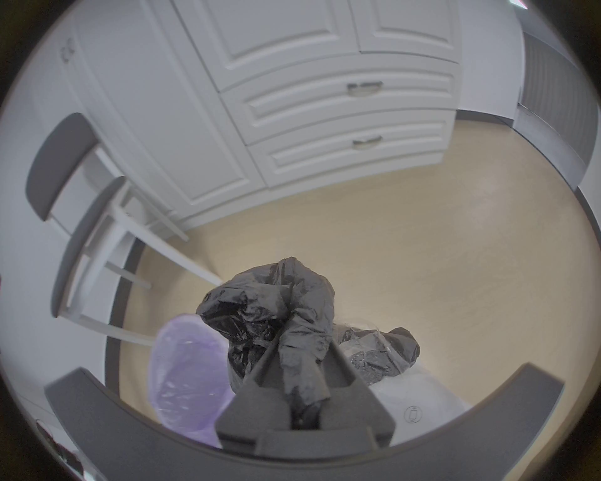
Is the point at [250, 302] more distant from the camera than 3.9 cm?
Yes
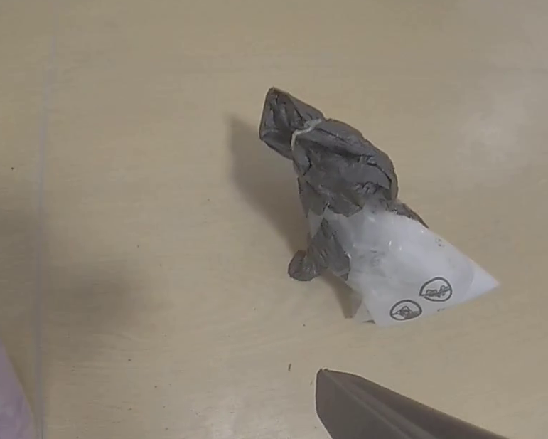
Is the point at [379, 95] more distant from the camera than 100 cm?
No
